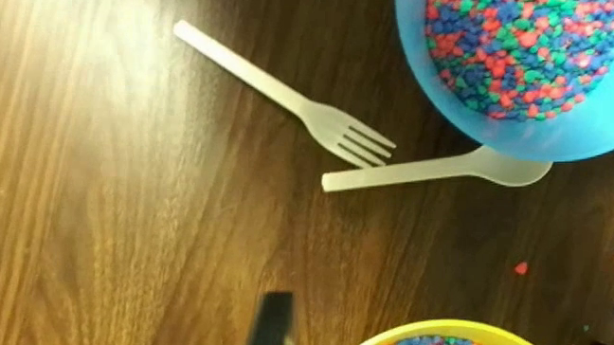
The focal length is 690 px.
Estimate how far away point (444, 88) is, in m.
0.42
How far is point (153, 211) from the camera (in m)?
0.43
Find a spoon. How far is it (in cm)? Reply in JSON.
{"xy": [511, 172], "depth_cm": 43.9}
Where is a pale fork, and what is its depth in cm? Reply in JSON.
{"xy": [338, 132], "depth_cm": 43.1}
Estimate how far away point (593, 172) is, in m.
0.45
